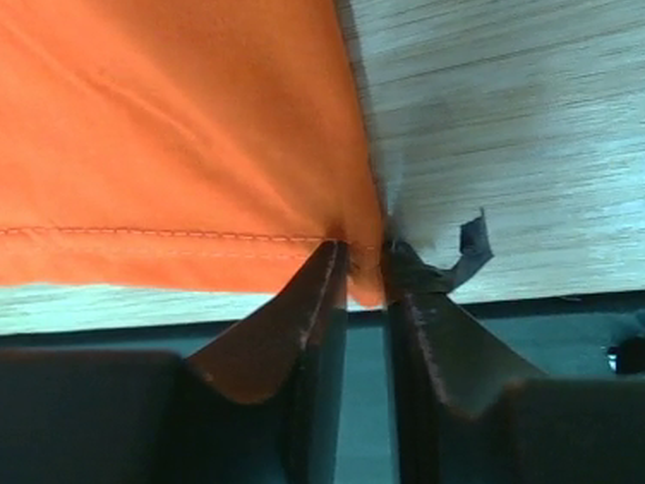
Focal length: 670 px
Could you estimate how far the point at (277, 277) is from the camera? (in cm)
15.3 centimetres
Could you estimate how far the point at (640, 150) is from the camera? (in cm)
11.0 centimetres
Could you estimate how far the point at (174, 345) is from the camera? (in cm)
20.6 centimetres
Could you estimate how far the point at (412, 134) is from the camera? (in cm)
12.3 centimetres
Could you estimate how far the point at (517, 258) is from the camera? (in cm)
13.9 centimetres
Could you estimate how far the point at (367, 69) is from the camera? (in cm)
11.5 centimetres
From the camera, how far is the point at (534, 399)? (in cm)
3.4 centimetres
